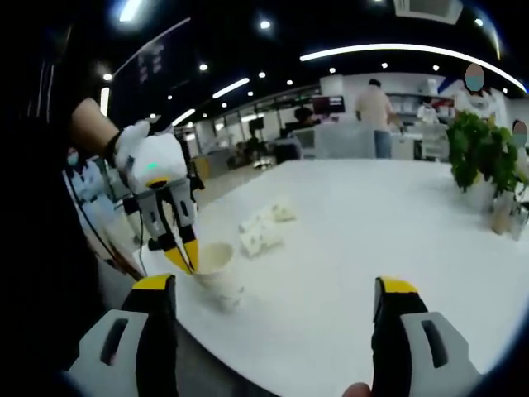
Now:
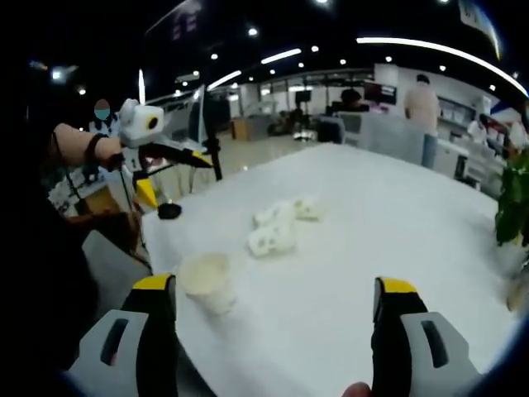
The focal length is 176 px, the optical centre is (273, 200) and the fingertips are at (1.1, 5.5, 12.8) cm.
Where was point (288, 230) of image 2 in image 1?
[273, 227]
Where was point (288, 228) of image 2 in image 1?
[272, 226]
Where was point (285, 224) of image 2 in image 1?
[269, 223]
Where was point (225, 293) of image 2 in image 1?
[232, 280]
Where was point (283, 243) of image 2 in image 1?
[271, 238]
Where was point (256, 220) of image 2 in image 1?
[242, 227]
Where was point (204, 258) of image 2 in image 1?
[212, 246]
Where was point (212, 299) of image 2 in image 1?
[222, 284]
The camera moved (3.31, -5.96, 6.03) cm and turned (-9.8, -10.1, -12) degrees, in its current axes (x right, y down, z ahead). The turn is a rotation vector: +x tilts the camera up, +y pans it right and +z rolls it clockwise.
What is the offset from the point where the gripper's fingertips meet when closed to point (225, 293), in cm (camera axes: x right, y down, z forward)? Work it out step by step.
In image 1: (232, 280)
Lens distortion: too large to triangulate
Estimated depth ≈ 19.0 cm
Right of the camera ≈ -6.0 cm
Down from the camera ≈ 11.4 cm
Offset = (right, down, depth) - fingertips = (-6.0, 11.4, 19.0) - (1.1, 5.5, 12.8) = (-7.1, 5.9, 6.2) cm
Would the fingertips close on that exact spot? no
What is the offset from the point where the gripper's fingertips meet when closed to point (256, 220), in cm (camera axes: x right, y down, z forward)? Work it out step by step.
In image 1: (242, 227)
Lens distortion: small
With the camera's turn undone = (242, 227) rotated by (9.8, 10.1, 12) degrees = (272, 193)
Shift in y = 193 - 220 = -27 px
Pixels from centre = 193 - 200 = -7 px
Depth = (focal length × move down - pixels from centre × move ahead) / shift = (176 × (-5.96) - (-7) × 6.03) / (-27) = (-1048.96 - (-42.21)) / (-27) = -1006.75 / (-27) = 37.3 cm
Right of the camera = (x - centre x) × depth / focal length = (256 - 273) × 37.3 / 176 = -3.6 cm
Down from the camera = (y - centre y) × depth / focal length = (220 - 200) × 37.3 / 176 = 4.2 cm
Offset = (right, down, depth) - fingertips = (-3.6, 4.2, 37.3) - (1.1, 5.5, 12.8) = (-4.7, -1.3, 24.5) cm
Would the fingertips close on that exact spot? no
